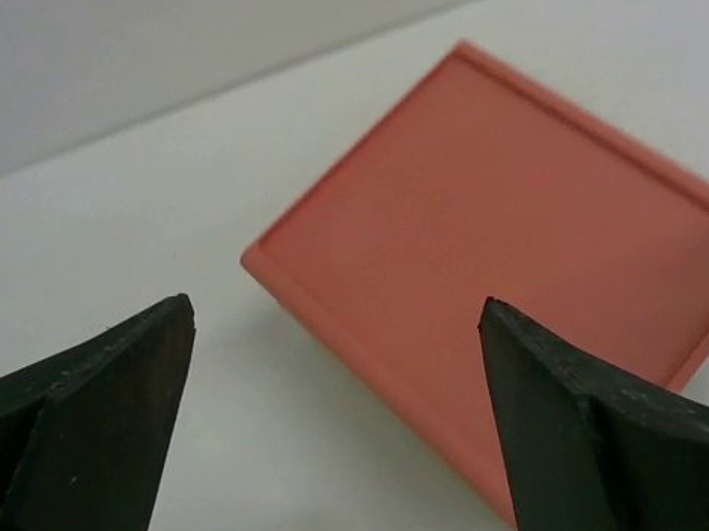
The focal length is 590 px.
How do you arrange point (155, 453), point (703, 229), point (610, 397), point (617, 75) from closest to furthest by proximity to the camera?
point (610, 397) → point (155, 453) → point (703, 229) → point (617, 75)

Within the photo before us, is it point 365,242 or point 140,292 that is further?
point 140,292

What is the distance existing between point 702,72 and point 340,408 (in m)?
0.40

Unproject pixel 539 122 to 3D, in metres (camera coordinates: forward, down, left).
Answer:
(0.320, -0.079, -0.102)

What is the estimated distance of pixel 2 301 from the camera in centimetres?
50.4

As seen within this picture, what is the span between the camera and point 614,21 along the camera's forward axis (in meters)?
0.50

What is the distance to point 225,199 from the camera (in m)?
0.50

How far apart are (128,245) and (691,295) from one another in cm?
42.1

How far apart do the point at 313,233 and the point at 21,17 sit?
29.2cm

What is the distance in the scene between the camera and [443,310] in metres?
0.29

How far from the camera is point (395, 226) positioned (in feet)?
1.02

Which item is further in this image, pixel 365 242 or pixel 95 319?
pixel 95 319

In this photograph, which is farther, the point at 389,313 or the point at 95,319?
the point at 95,319

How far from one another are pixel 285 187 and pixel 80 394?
416 millimetres

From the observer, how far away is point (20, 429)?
0.08 meters

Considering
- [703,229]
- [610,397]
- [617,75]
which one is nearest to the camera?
[610,397]

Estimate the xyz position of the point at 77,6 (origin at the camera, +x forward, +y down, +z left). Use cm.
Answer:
(42.6, -19.1, 20.5)

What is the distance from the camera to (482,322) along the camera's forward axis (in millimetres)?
149

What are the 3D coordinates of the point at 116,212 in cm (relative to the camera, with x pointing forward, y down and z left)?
(52.0, -4.7, 21.0)

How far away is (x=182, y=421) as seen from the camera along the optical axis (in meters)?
0.44

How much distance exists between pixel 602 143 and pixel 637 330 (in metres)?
0.10

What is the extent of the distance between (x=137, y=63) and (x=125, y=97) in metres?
0.04

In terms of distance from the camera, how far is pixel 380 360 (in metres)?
0.28
